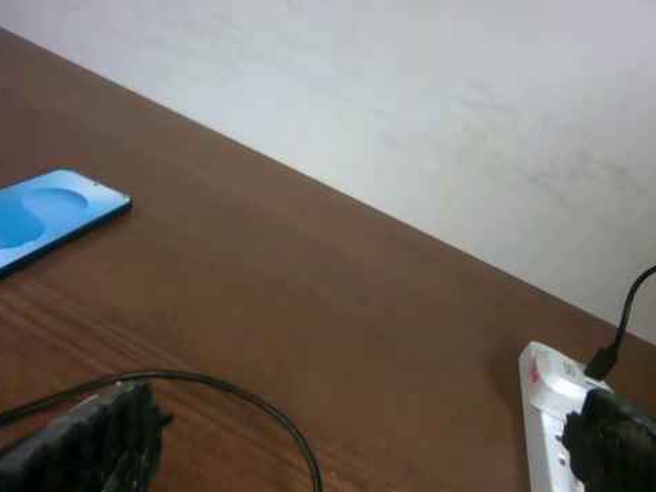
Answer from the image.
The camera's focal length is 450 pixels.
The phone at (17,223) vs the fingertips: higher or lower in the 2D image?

In the 2D image, the phone at (17,223) appears higher than the fingertips.

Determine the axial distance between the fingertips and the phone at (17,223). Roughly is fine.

Estimated 0.23 m.

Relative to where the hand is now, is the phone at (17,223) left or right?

Left!

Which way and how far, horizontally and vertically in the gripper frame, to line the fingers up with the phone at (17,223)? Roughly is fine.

Shift 0.27 m left and 0.05 m down.

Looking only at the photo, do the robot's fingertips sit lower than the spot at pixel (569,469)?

No.

